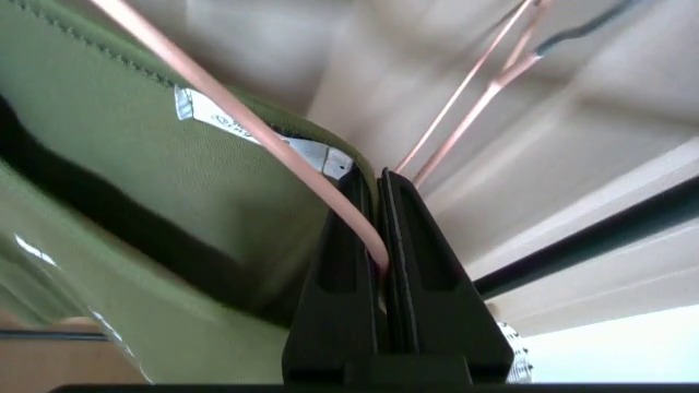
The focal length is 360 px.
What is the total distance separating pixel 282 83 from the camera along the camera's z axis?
33.2 cm

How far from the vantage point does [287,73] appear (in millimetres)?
323

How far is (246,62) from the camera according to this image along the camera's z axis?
12.18 inches

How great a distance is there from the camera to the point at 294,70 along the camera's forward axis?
0.321 meters

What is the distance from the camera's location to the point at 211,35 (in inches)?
11.23
